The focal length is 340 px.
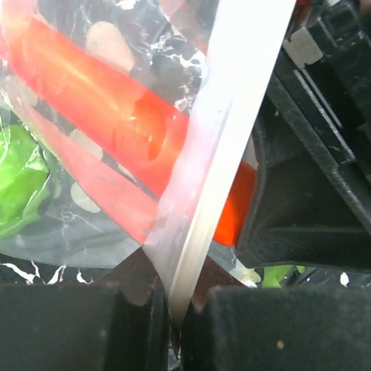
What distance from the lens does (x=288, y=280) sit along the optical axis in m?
0.385

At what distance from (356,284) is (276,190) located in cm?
35.0

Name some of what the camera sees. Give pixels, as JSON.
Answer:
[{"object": "zipper strip", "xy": [228, 131]}, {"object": "bag", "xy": [53, 243]}, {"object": "long red pepper", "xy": [104, 108]}]

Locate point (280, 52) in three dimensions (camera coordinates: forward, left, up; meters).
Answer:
(0.086, -0.024, 0.034)

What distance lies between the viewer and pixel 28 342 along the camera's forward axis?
0.099 feet

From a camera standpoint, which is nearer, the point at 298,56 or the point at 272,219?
the point at 298,56

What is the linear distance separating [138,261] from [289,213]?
0.239ft

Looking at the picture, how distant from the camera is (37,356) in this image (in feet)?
0.096

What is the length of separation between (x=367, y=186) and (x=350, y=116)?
29 millimetres

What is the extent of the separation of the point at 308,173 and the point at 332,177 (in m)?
0.021

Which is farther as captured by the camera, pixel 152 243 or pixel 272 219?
pixel 272 219

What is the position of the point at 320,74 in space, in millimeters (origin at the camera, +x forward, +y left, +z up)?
(98, -40, 32)

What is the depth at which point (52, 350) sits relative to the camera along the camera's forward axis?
0.097 feet

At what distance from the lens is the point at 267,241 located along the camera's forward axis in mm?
156

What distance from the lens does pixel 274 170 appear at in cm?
12.9

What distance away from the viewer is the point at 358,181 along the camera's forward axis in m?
0.114

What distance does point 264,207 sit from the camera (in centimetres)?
14.3

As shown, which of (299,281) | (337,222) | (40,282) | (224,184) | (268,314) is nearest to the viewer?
(268,314)
